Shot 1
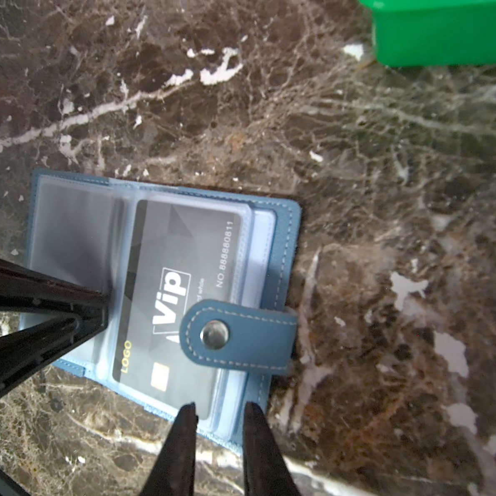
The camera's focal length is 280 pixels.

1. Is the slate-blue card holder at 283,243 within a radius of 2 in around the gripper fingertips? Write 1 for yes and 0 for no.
0
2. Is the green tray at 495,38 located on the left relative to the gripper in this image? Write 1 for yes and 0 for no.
0
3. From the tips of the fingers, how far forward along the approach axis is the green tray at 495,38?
Approximately 1.4 in.
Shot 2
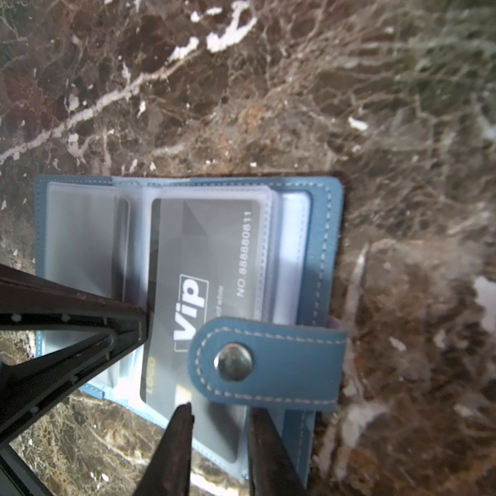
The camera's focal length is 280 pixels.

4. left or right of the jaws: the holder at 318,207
Right.
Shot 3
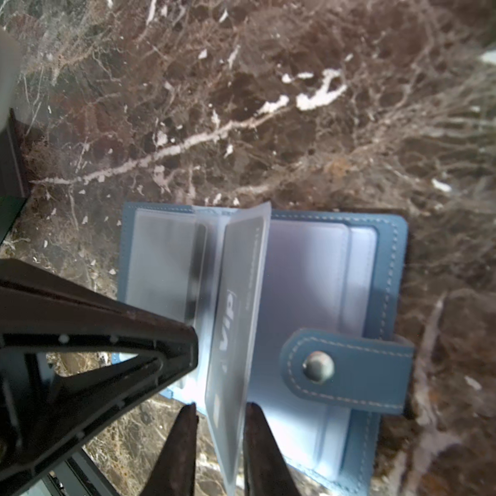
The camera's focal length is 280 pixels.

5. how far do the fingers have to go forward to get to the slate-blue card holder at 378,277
Approximately 1.1 in.
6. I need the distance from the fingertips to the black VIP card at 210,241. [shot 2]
Approximately 2.2 in.
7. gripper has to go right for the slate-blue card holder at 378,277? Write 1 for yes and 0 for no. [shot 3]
1
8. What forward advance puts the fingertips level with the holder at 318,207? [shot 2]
Approximately 0.9 in.
